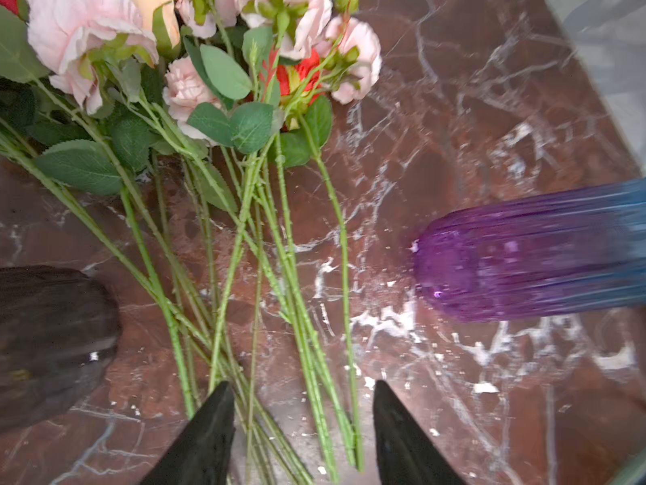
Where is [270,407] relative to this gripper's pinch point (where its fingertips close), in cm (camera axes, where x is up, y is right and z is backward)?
(-8.9, -4.1, -15.0)

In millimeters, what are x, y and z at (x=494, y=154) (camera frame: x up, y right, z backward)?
(107, 221, -371)

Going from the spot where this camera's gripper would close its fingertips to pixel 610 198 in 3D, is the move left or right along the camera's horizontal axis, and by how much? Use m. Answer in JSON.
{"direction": "right", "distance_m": 0.167}

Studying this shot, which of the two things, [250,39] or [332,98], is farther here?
[332,98]

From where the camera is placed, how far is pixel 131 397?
8.48 inches

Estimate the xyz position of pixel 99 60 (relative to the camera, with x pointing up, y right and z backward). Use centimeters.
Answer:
(11.6, -15.2, -17.3)

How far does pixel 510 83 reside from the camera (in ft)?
1.325

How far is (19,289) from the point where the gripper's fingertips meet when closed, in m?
0.175

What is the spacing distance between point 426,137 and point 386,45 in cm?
12.5

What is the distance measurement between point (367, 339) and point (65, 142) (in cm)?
30.3

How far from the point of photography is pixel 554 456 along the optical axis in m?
0.314

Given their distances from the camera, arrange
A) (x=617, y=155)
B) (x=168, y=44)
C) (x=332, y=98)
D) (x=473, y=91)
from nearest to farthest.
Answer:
(x=168, y=44) < (x=332, y=98) < (x=473, y=91) < (x=617, y=155)

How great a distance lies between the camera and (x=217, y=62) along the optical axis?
0.195 meters

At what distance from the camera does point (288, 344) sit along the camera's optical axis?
0.258 meters

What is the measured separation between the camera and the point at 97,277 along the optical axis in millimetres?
223

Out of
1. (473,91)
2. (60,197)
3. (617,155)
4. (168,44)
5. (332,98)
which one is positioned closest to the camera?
(60,197)

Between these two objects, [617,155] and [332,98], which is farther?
[617,155]

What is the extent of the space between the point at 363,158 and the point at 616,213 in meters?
0.208

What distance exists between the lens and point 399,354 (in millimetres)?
287

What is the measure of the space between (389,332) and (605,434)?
0.283 m

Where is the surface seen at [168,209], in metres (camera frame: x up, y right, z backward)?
(0.029, -0.149, -0.249)

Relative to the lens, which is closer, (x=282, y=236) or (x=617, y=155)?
(x=282, y=236)

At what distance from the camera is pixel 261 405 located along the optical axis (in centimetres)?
23.8

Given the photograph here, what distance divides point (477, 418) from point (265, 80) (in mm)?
370

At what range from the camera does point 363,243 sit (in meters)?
0.298

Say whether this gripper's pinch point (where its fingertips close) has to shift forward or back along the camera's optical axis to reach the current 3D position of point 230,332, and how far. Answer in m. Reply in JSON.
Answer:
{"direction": "forward", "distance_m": 0.152}

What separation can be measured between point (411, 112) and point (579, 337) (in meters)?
0.326
